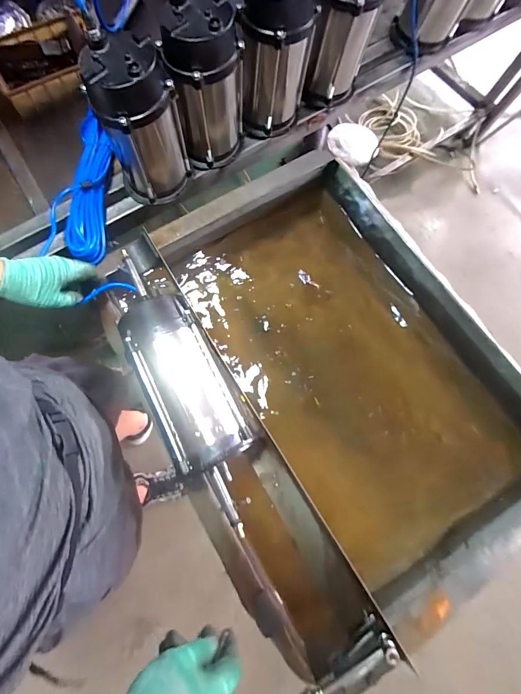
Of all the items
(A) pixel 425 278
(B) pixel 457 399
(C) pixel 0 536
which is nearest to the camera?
(C) pixel 0 536

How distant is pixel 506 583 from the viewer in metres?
1.46

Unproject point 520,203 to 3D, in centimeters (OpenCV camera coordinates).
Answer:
(114.2, -65.3, 160.4)

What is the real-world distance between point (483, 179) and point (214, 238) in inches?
59.74

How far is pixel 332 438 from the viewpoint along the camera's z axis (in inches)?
31.37

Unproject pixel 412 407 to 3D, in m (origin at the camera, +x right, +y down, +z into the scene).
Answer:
(0.318, 0.121, 0.800)

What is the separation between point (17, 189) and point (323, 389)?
772 mm

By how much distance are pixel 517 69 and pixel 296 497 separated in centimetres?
174.2

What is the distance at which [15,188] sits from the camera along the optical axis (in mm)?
647

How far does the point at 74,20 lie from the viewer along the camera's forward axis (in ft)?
2.10

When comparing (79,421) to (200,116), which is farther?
(200,116)

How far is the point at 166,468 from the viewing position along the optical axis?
1.24m

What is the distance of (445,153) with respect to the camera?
1.57m

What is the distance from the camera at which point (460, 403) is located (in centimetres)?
79.9

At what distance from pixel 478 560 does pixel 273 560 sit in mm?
324

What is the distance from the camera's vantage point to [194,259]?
2.333 ft

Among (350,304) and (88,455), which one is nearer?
(88,455)

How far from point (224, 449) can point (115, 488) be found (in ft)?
0.52

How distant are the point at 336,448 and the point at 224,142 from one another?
0.69 m

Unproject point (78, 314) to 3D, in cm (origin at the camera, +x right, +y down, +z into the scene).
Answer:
(-73.6, -13.9, 132.4)

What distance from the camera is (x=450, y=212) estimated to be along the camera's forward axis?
1.60m

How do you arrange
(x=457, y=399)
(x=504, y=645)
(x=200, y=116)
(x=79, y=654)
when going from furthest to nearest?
(x=504, y=645), (x=79, y=654), (x=457, y=399), (x=200, y=116)

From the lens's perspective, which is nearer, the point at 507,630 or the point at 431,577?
the point at 431,577
